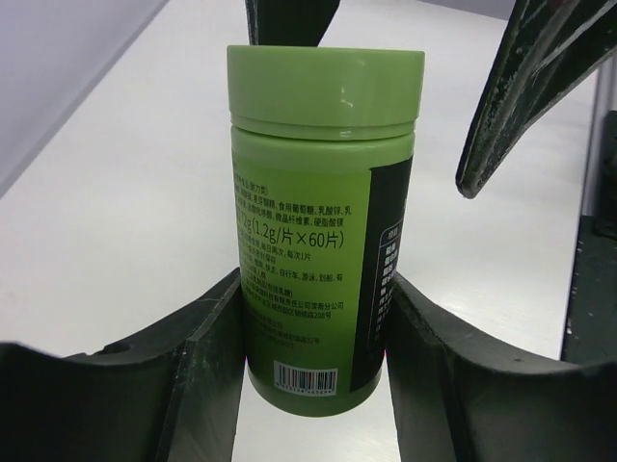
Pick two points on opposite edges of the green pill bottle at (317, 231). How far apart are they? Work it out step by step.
Physical size ≈ 4.4 cm
Endpoints: (238, 230), (400, 233)
Apparent size = √((400 - 238)² + (233 - 230)²) = 162 px
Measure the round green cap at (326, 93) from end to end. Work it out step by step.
Physical size ≈ 4.4 cm
Endpoints: (229, 90), (420, 97)
Apparent size = √((420 - 229)² + (97 - 90)²) = 191 px
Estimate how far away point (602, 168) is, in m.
0.480
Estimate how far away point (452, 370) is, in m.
0.070
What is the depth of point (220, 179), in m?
0.500
